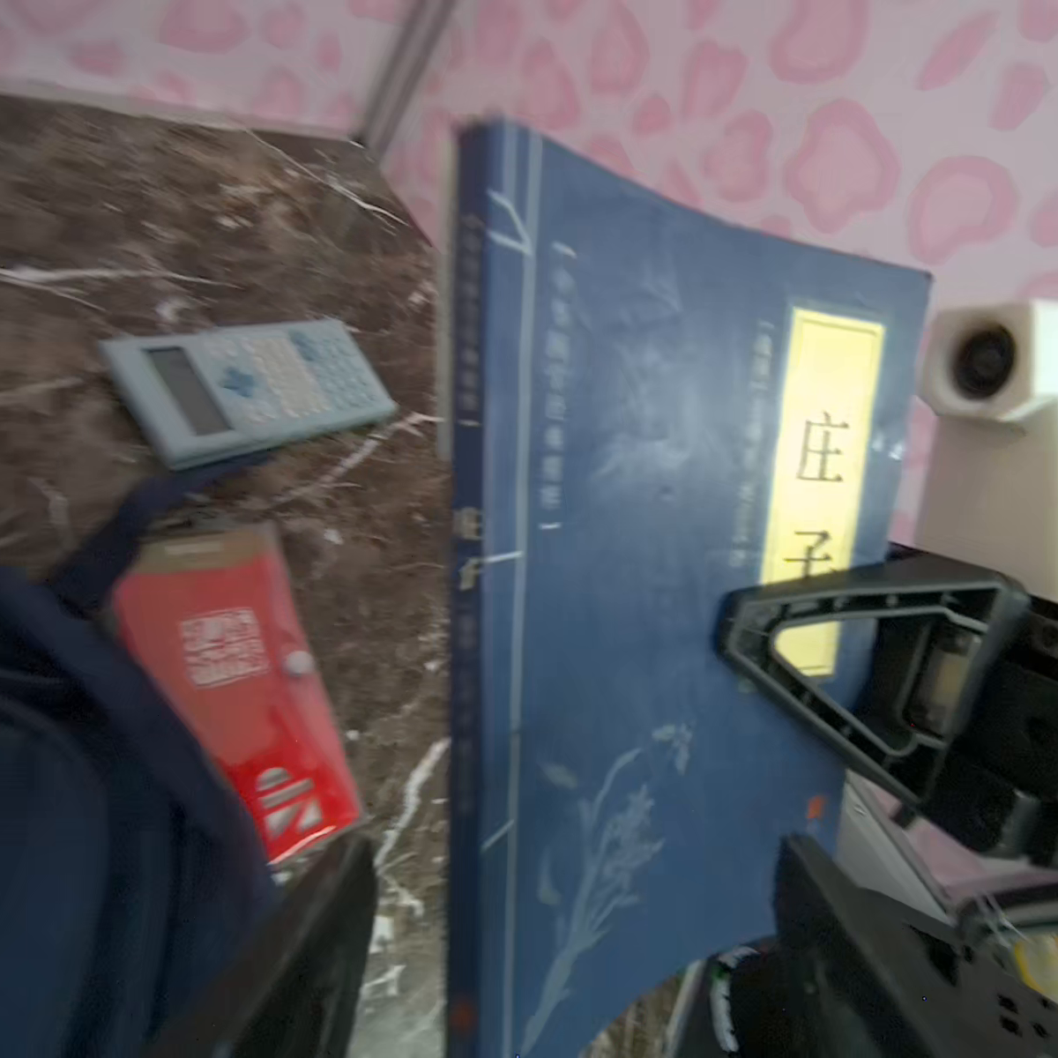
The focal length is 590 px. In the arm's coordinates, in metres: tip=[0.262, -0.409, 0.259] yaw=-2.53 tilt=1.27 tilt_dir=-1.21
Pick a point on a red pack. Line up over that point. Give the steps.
Red pack: pixel (229, 677)
Going straight down, the gripper lands at: (506, 884)
Offset right in the picture ≈ -0.029 m
Offset up in the picture ≈ 0.119 m
Picture right, in the arm's axes = (cos(yaw), sin(yaw)) = (cos(-2.53), sin(-2.53)) = (-0.819, -0.574)
Picture up, in the arm's axes = (-sin(yaw), cos(yaw)) = (0.574, -0.819)
Move = offset right × picture right + offset up × picture up = -0.029 × (-0.819, -0.574) + 0.119 × (0.574, -0.819) = (0.092, -0.081) m
Goal = tip + move = (0.262, -0.409) + (0.092, -0.081) = (0.354, -0.490) m
Length of the move = √(0.092² + (-0.081)²) = 0.123 m
Lined up already (within 0.02 m)? 0.123 ≥ 0.02, so no
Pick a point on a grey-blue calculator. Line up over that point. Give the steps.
Grey-blue calculator: pixel (243, 389)
Going straight down, the gripper lands at: (506, 884)
Offset right in the picture ≈ -0.083 m
Offset up in the picture ≈ 0.282 m
Picture right, in the arm's axes = (cos(yaw), sin(yaw)) = (cos(-2.53), sin(-2.53)) = (-0.819, -0.574)
Picture up, in the arm's axes = (-sin(yaw), cos(yaw)) = (0.574, -0.819)
Move = offset right × picture right + offset up × picture up = -0.083 × (-0.819, -0.574) + 0.282 × (0.574, -0.819) = (0.230, -0.183) m
Goal = tip + move = (0.262, -0.409) + (0.230, -0.183) = (0.492, -0.592) m
Length of the move = √(0.230² + (-0.183)²) = 0.294 m
Lined up already (within 0.02 m)? 0.294 ≥ 0.02, so no
